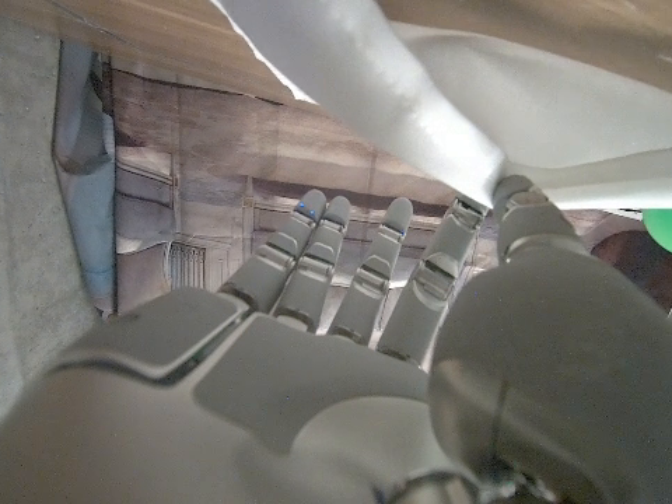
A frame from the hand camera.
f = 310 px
Which of the spot at pixel (x=135, y=20) and the spot at pixel (x=102, y=212) is at the front, depth-wise?
=> spot at pixel (x=135, y=20)
What's the distance from my viewpoint to the spot at pixel (x=217, y=83) (inches)? A rough figure will do. Number only.
=> 27
Estimate the distance between the camera and the spot at pixel (x=129, y=121). I need it in inches. A rough figure will do. Number only.
=> 29
In this picture, how far from the camera is the spot at pixel (x=304, y=172) (inches)? A rough figure will do. Number only.
=> 31
camera to the spot at pixel (x=60, y=88) distance pls
I need it in inches. A rough figure will do. Number only.
=> 27
